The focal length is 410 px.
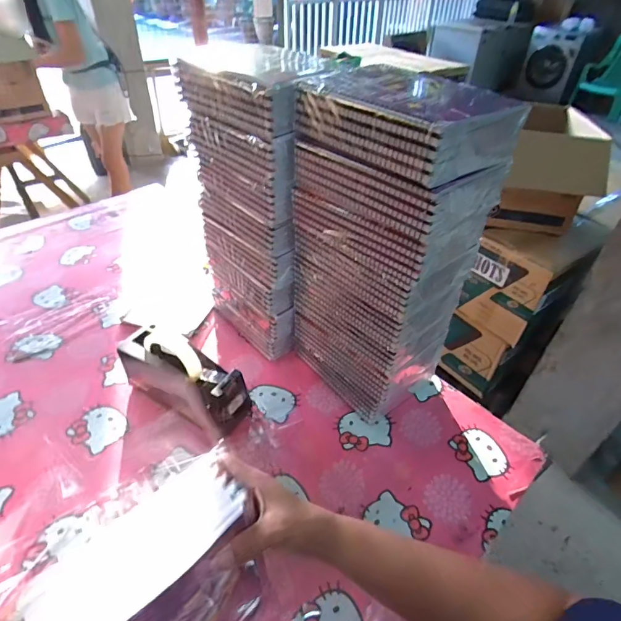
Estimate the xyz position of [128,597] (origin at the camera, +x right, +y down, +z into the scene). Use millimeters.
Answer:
(-122, 192, 274)

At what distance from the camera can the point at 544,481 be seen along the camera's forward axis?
4.799 feet

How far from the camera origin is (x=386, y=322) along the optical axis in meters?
0.517

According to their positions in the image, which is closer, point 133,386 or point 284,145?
point 284,145

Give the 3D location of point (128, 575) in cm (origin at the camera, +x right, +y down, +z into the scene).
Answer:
(-12.7, 18.4, 28.5)

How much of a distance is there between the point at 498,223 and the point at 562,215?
20.3 centimetres

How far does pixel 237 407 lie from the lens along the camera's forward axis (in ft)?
1.985

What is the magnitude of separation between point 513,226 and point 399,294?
3.085 ft

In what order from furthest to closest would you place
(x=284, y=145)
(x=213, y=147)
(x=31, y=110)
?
(x=31, y=110) > (x=213, y=147) > (x=284, y=145)

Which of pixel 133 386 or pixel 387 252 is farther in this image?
pixel 133 386

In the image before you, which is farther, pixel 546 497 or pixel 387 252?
pixel 546 497

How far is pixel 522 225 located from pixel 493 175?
0.934 meters

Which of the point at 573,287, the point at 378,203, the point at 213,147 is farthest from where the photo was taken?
the point at 573,287

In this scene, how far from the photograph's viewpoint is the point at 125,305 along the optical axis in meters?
0.839

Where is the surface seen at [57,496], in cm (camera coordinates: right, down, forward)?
(-33.8, 24.9, 54.8)

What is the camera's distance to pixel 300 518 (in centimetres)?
34.4

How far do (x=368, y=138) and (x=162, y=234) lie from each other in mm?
770

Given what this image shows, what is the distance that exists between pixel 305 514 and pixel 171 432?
33.6 cm

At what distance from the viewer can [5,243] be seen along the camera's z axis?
3.240ft

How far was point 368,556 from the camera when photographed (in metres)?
0.350

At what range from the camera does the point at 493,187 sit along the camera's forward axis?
0.463 meters

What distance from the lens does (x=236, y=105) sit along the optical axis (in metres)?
0.492

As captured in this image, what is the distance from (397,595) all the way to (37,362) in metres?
0.681
